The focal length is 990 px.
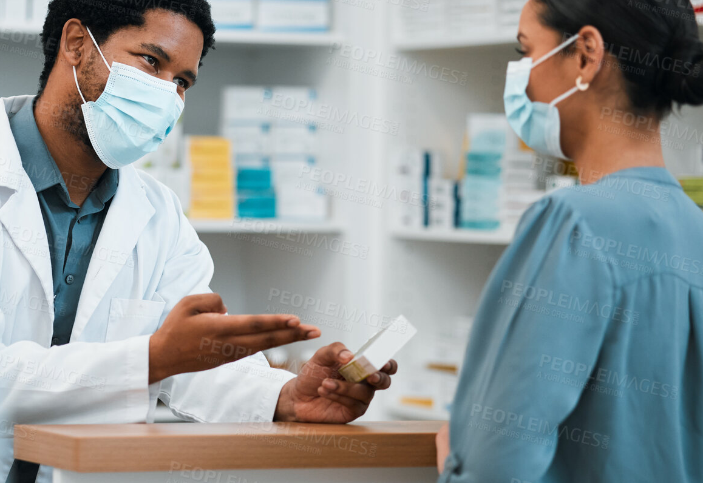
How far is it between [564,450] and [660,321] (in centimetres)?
17

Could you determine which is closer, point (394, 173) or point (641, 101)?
point (641, 101)

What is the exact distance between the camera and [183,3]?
1.88 metres

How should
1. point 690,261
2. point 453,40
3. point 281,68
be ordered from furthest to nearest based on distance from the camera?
1. point 281,68
2. point 453,40
3. point 690,261

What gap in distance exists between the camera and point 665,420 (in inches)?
40.8

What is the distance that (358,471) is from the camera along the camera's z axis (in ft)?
4.21

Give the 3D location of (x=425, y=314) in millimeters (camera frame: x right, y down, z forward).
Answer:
(235, 234, 3187)

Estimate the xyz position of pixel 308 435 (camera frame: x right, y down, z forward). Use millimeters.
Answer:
(-54, 244, 1236)

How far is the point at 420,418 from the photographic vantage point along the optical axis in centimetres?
313

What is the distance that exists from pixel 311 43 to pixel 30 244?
1672 millimetres

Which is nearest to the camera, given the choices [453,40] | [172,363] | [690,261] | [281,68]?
[690,261]

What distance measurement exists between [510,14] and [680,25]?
1.81m

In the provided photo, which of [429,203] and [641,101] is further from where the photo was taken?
[429,203]

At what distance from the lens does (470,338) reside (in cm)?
107

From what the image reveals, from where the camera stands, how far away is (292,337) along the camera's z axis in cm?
129

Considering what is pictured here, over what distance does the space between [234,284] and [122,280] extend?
181 cm

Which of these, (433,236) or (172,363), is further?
(433,236)

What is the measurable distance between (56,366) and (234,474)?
0.34m

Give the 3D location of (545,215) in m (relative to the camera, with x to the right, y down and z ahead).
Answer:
(0.20, -0.03, 1.03)

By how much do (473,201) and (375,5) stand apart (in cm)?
70

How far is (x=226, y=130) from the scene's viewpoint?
3.11 m

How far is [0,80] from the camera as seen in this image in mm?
3199

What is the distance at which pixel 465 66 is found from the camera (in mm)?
3176
